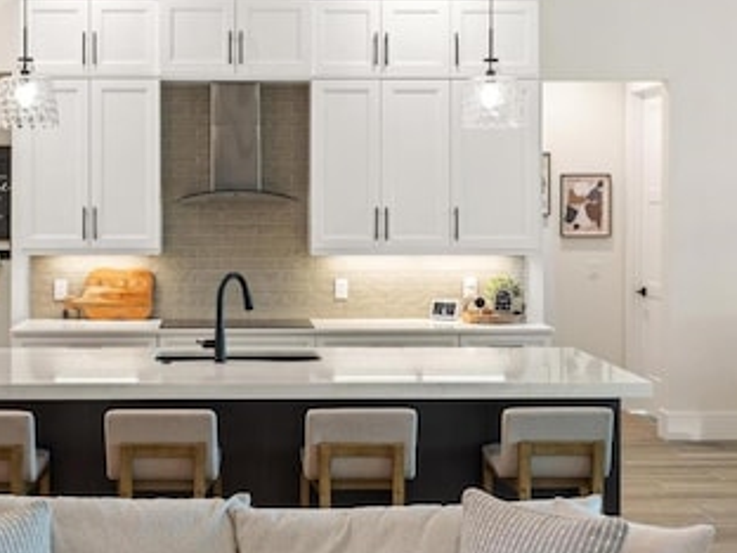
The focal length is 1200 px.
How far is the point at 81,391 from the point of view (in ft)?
13.7

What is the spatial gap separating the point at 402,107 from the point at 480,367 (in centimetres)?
253

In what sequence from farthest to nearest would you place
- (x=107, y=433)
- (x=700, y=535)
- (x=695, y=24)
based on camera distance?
(x=695, y=24) > (x=107, y=433) > (x=700, y=535)

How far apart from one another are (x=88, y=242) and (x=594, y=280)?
4233 mm

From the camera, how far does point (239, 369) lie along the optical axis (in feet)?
15.1

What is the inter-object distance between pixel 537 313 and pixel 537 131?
3.45ft

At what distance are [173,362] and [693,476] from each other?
359 centimetres

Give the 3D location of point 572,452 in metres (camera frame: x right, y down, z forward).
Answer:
(0.70, 0.61, 4.32)

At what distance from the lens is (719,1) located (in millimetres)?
7948

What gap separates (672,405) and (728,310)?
71cm

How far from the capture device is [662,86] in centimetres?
820

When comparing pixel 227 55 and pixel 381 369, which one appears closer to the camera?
pixel 381 369

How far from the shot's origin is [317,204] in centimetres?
686

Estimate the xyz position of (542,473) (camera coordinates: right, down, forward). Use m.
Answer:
(0.60, 0.69, 4.35)

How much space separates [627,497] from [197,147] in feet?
10.2

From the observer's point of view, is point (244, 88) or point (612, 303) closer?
point (244, 88)

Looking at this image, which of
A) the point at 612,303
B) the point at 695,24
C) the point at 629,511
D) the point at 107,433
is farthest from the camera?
the point at 612,303

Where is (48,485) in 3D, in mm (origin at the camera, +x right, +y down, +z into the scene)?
(-1181, 774, 4380)

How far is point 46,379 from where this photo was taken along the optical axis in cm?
422

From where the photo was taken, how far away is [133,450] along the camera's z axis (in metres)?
4.05

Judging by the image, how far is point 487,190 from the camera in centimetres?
697

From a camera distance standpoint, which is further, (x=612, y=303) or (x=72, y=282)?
(x=612, y=303)

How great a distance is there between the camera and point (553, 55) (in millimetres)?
7821
